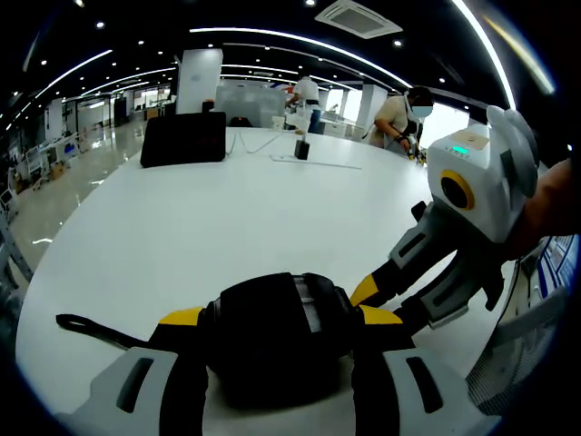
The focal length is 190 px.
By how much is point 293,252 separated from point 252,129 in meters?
0.957

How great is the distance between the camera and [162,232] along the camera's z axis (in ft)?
0.735

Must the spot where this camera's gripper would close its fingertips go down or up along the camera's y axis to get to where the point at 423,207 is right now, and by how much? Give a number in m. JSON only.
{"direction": "up", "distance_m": 0.074}

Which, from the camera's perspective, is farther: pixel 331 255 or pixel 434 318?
pixel 331 255

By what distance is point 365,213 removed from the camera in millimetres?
349

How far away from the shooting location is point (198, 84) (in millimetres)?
3609

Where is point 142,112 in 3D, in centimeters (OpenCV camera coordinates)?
(-403.0, -307.5, 361.7)

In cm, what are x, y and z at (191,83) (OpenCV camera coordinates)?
(-242.8, -352.9, 351.6)

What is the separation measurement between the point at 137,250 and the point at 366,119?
6218 mm

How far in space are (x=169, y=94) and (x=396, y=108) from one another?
5405 millimetres

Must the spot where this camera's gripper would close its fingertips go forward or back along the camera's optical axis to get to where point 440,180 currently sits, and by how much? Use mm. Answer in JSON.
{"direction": "back", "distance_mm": 27}

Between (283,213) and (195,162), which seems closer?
(283,213)

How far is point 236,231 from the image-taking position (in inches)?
10.02

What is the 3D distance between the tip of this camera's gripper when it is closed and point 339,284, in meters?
0.104

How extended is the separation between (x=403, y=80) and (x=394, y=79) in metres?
0.444

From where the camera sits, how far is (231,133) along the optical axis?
84.4 centimetres

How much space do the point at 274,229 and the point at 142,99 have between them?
635.5 cm

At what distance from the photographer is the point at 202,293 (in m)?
0.167

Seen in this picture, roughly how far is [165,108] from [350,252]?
5811 mm

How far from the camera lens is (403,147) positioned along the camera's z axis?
1281mm

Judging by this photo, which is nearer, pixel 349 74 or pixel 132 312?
pixel 132 312

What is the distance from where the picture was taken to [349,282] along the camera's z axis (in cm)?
20.7

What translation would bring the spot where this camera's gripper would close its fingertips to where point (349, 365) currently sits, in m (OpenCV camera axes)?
(0.050, 0.063, 0.007)

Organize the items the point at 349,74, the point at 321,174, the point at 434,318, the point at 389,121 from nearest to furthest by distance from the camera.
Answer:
the point at 434,318
the point at 321,174
the point at 389,121
the point at 349,74

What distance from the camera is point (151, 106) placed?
3694mm

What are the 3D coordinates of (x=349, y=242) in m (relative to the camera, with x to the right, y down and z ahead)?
(0.091, 0.030, 0.269)

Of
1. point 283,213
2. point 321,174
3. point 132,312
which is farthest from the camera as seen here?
point 321,174
